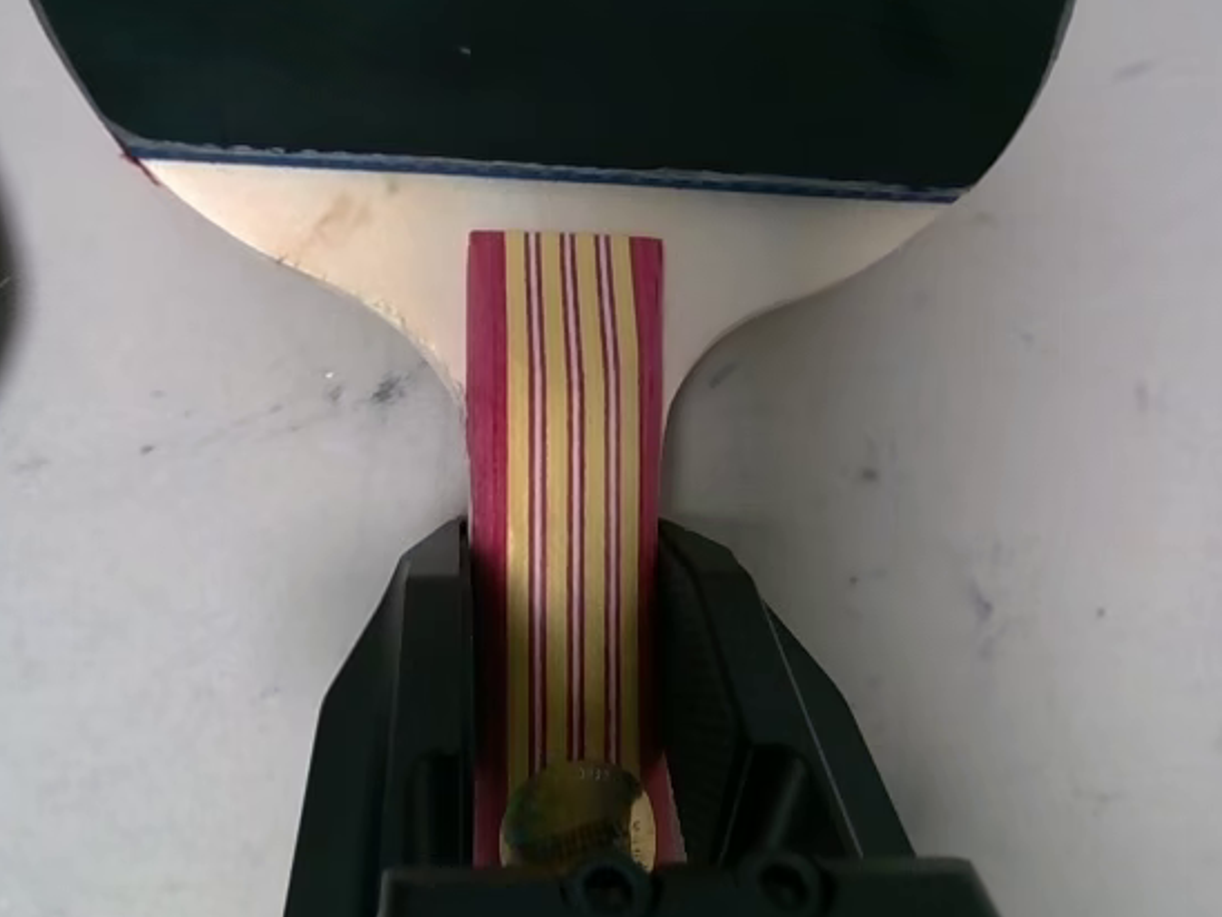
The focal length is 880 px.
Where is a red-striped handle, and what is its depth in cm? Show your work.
Pixel: (565, 587)
Endpoints: (563, 234), (571, 760)
Apparent size = sqrt((571 - 563)^2 + (760 - 234)^2) = 526 px
Real size: about 7.0 cm
Depth = focal length * real size / apparent size = 880 * 7.0 / 526 = 11.7 cm
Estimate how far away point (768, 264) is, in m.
0.125
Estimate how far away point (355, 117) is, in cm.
12.0
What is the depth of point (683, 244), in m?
0.123
